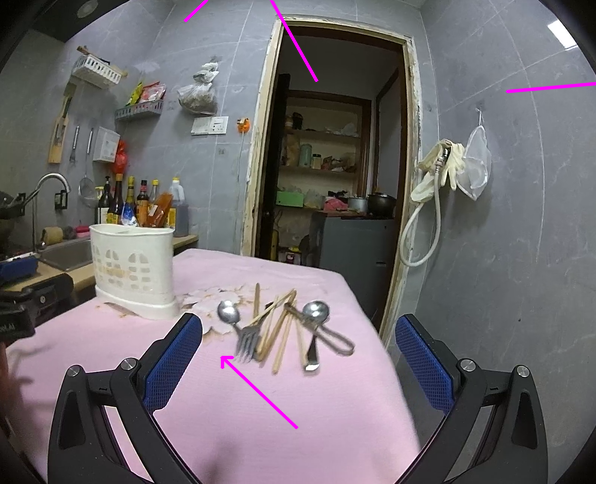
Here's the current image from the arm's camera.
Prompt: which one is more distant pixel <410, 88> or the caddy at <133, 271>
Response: Pixel <410, 88>.

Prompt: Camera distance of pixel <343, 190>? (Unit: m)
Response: Approximately 2.194 m.

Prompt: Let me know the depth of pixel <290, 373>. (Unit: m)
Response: Approximately 0.223 m.

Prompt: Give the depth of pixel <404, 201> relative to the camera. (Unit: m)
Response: Approximately 0.984 m.

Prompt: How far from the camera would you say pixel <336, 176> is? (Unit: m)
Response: Approximately 2.235 m.

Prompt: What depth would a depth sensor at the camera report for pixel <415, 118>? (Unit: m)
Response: Approximately 0.885 m.

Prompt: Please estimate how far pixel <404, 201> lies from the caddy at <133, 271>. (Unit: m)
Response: Approximately 1.048 m.

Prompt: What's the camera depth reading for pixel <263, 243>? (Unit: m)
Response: Approximately 1.727 m.

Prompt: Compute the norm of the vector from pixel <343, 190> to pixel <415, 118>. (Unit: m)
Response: Approximately 1.317 m.

